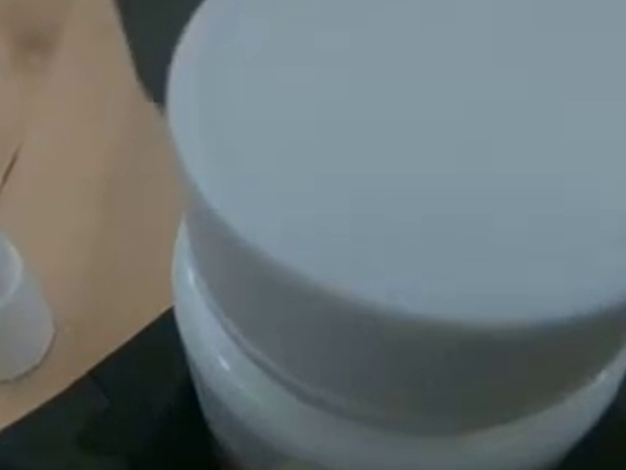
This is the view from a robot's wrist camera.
what is distance of the point at (482, 446) to the camera
No need to be exact.
The camera depth at the point at (482, 446) is 6 cm.
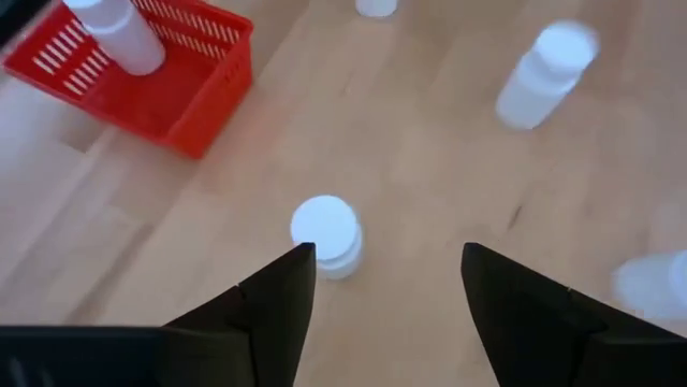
what is distance of the point at (336, 270) to the camera
No need to be exact.
The camera depth at the point at (336, 270) is 20 cm.
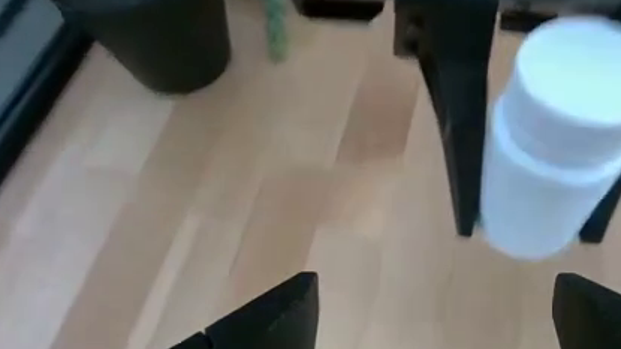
what is distance of the point at (265, 184) to the camera
No need to be exact.
The camera depth at the point at (265, 184) is 35 cm.
